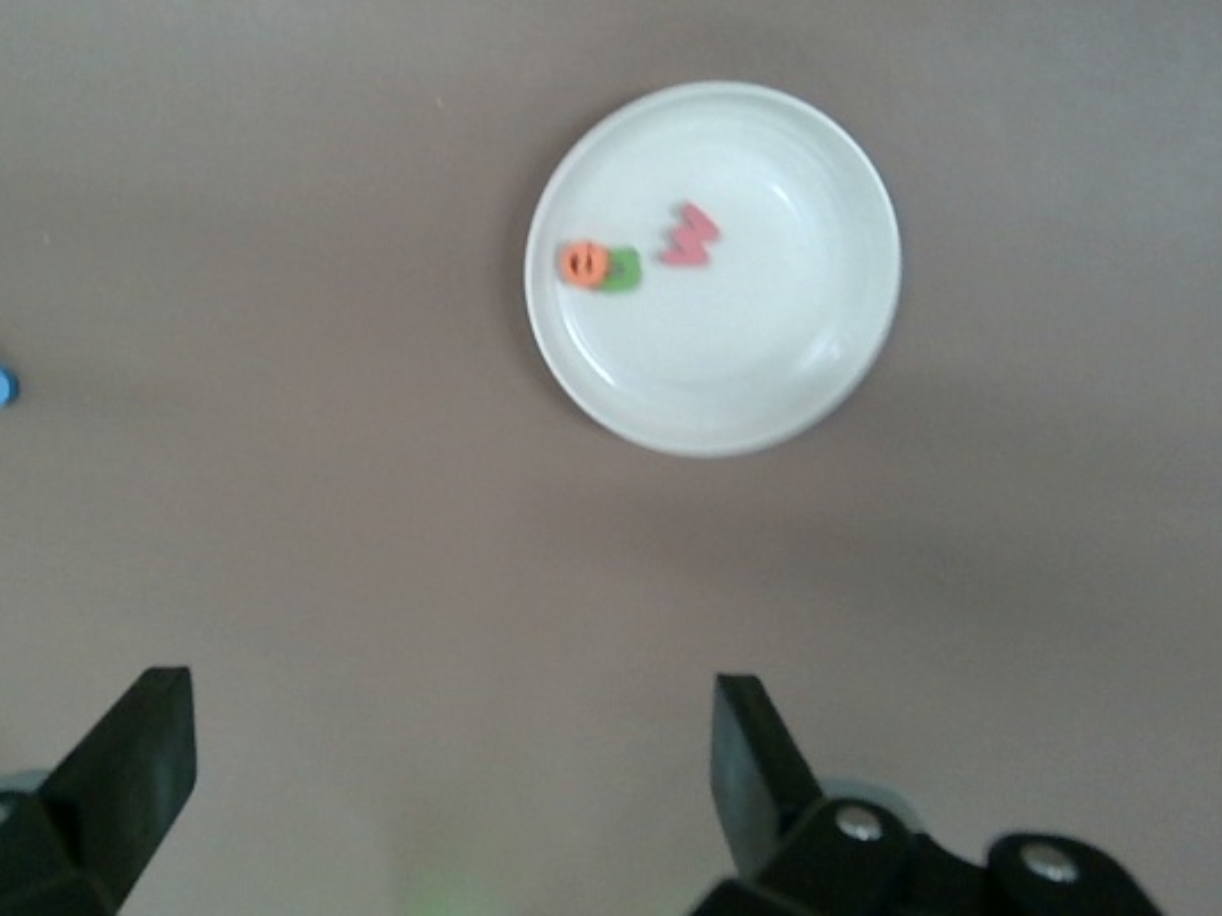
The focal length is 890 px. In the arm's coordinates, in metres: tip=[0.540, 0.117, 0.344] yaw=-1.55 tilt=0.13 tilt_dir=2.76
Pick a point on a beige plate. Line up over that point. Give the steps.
Beige plate: at (766, 357)
Spot straight below the gripper: (525, 331)
Error right in the image ≈ 0.136 m
Error up in the image ≈ -0.015 m
Image right, in the arm's axes = (cos(yaw), sin(yaw)) = (cos(-1.55), sin(-1.55)) = (0.021, -1.000)
Image up, in the arm's axes = (-sin(yaw), cos(yaw)) = (1.000, 0.021)
Move = error right × image right + error up × image up = 0.136 × (0.021, -1.000) + (-0.015) × (1.000, 0.021) = (-0.012, -0.136) m
Target = tip + move = (0.540, 0.117) + (-0.012, -0.136) = (0.528, -0.019) m
Length of the move = √((-0.012)² + (-0.136)²) = 0.137 m
Lined up already (within 0.02 m)? 0.137 ≥ 0.02, so no
